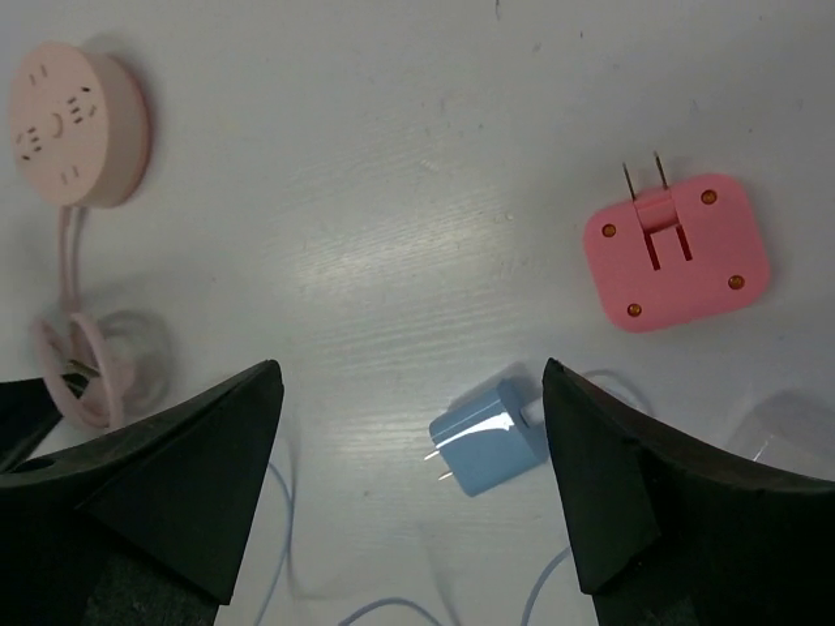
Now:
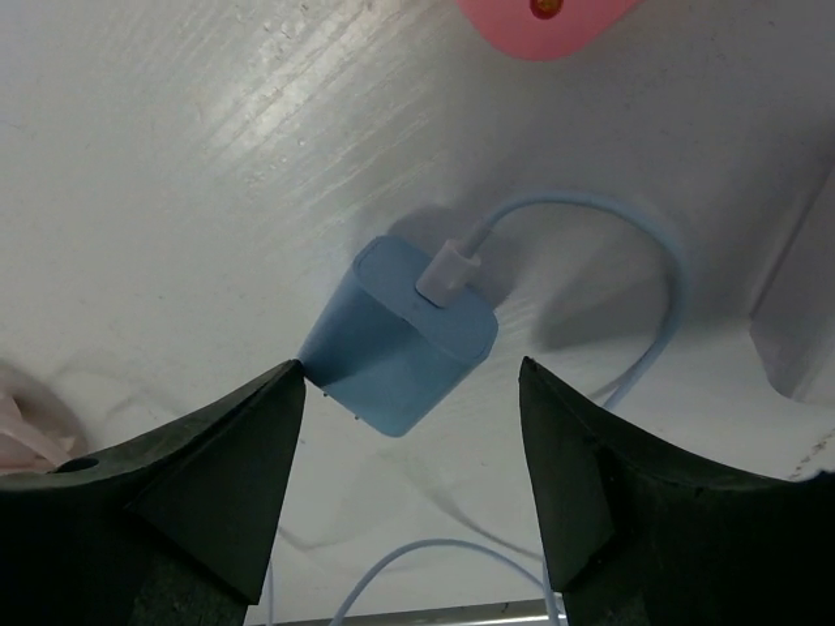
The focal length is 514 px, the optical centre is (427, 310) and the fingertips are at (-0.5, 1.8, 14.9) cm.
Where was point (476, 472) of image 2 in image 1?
[481, 564]
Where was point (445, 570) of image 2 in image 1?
out of view
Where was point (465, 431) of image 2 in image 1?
[490, 526]
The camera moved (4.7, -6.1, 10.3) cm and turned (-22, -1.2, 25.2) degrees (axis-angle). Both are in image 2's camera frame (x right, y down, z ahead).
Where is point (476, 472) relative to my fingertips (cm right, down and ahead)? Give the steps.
Same point in image 1: (481, 564)
Lens distortion: small
With the camera's turn undone = (481, 564) rotated by (22, 1.2, -25.2) degrees = (540, 311)
Shift in y = 311 - 472 = -161 px
Pixels from centre = 311 - 310 = 1 px
Depth = (focal length * move down - pixels from centre * move ahead) / shift = (514 * (-6.1) - 1 * 10.3) / (-161) = (-3135.4 - 10.3) / (-161) = -3145.7 / (-161) = 19.5 cm
Right of the camera = (x - centre x) * depth / focal length = (476 - 427) * 19.5 / 514 = 1.9 cm
Down from the camera = (y - centre y) * depth / focal length = (472 - 310) * 19.5 / 514 = 6.1 cm
From the fingertips = (right, down, depth) - fingertips = (1.9, 6.1, 19.5) - (-0.5, 1.8, 14.9) = (2.4, 4.3, 4.6) cm
Is that point where the fingertips would close? no
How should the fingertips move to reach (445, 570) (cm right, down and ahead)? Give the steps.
Same point in image 1: out of view, so can't triangulate
Estimated depth ≈ 25.0 cm
Right of the camera ≈ 0.9 cm
Down from the camera ≈ 12.8 cm
From the fingertips = (right, down, depth) - fingertips = (0.9, 12.8, 25.0) - (-0.5, 1.8, 14.9) = (1.4, 11.0, 10.1) cm
Is that point where the fingertips would close? no
